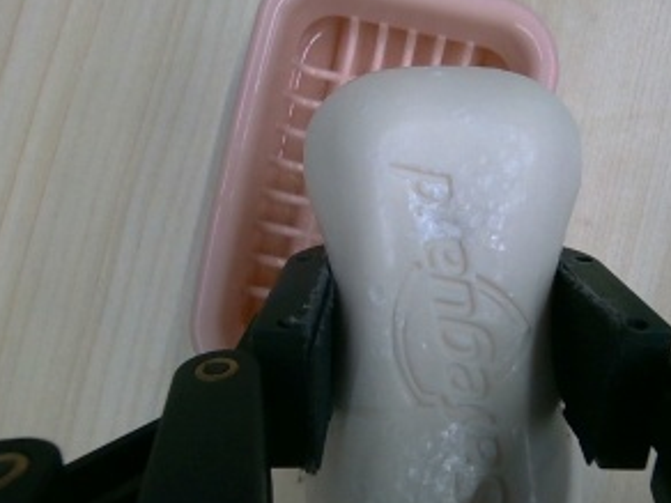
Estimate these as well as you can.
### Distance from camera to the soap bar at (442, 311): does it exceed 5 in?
No.

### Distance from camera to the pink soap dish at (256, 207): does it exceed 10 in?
No.

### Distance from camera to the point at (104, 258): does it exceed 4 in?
Yes.

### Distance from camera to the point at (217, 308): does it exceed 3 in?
Yes.

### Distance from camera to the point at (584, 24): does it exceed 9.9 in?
No.

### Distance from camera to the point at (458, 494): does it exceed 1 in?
Yes.

